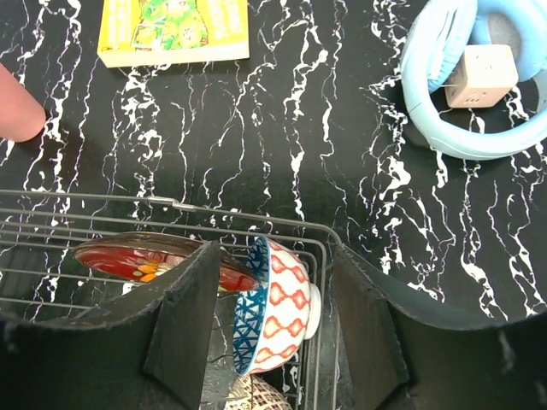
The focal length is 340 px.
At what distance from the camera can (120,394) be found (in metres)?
0.063

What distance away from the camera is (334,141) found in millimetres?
423

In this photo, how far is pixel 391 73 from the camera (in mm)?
449

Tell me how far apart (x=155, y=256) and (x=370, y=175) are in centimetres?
27.0

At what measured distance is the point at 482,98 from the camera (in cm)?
40.6

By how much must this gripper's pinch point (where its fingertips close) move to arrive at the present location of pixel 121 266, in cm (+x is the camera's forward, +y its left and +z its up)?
(14.3, 13.5, -3.1)

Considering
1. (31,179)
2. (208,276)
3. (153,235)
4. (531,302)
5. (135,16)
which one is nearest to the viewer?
(208,276)

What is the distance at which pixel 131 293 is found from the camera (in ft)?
0.296

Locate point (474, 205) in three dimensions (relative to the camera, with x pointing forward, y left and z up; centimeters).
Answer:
(39.7, -23.7, 0.4)

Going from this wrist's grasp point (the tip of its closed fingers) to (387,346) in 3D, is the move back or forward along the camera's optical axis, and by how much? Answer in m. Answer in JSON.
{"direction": "back", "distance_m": 0.074}

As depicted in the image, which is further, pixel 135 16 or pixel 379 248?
pixel 135 16

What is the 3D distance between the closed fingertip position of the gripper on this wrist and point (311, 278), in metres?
0.239

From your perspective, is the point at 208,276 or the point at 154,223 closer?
the point at 208,276

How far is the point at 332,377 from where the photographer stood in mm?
349

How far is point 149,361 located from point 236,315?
27.7 cm

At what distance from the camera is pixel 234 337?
12.70 inches

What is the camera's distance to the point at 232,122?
1.418 ft

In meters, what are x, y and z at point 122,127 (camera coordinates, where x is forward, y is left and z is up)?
(0.432, 0.200, 0.105)

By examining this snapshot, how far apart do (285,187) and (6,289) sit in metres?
0.342

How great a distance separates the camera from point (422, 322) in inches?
2.52

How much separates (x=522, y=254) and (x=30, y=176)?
60.0cm

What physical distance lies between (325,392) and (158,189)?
0.974 feet

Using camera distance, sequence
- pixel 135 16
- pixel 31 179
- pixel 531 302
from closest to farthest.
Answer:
pixel 531 302, pixel 31 179, pixel 135 16

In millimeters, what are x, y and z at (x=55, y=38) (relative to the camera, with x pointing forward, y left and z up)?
(473, 316, 244)

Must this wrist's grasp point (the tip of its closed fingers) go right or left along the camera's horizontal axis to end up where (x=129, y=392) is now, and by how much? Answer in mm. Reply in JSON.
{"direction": "left", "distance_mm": 27}

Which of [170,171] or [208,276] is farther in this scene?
[170,171]

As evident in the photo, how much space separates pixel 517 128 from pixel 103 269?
47.3cm
